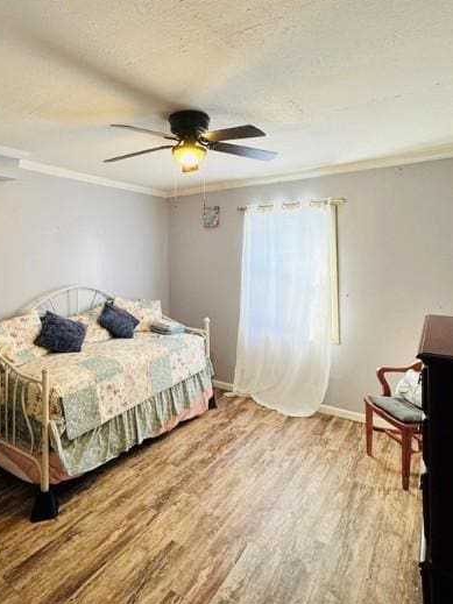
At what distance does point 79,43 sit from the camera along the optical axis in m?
1.25

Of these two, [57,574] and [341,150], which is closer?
[57,574]

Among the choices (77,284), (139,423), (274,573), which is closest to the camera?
(274,573)

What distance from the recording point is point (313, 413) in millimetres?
3791

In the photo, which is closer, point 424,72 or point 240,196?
point 424,72

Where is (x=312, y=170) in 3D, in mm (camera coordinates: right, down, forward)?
(871, -1385, 3519)

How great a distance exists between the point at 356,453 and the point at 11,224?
3.49 m

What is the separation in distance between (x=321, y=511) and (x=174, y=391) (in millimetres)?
1428

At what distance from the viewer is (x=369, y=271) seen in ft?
11.2

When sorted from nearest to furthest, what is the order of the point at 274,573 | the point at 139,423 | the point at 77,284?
the point at 274,573
the point at 139,423
the point at 77,284

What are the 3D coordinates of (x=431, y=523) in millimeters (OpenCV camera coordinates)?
(613, 657, 1251)

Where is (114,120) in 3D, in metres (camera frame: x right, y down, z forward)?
(-0.74, -1.20, 2.05)

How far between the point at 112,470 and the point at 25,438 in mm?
714

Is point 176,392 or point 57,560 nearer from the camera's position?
point 57,560

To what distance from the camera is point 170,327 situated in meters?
3.70

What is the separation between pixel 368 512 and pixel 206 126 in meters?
2.60

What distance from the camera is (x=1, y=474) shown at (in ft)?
8.59

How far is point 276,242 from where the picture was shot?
3.77 m

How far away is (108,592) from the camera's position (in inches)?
71.0

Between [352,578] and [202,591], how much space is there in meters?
0.75

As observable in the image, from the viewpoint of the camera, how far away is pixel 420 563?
1.32 meters

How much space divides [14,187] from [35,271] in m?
0.78

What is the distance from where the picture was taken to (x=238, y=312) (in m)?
4.25
